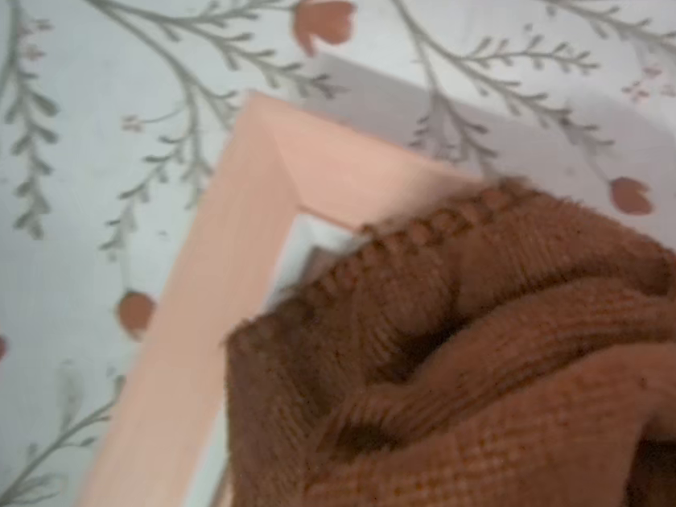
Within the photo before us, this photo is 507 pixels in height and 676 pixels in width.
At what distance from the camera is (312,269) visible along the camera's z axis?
5.08 inches

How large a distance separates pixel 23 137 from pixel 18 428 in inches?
2.46

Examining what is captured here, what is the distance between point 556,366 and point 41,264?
12.1cm

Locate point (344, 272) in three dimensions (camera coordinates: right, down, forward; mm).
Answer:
(3, 4, 119)

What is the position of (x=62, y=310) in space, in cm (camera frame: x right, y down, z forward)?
(-5.8, 1.2, 14.6)

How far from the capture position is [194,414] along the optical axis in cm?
13.1

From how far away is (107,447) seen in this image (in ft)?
0.404

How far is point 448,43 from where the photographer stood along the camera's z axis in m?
0.123

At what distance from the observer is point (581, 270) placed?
0.303ft

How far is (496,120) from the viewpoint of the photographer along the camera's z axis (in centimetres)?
11.7

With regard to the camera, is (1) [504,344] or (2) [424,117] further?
(2) [424,117]

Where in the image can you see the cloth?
(468,487)

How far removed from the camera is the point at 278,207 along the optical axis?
0.418 feet

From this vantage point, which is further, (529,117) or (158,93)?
(158,93)

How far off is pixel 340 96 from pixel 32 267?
0.079 m

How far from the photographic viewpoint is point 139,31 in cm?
14.9
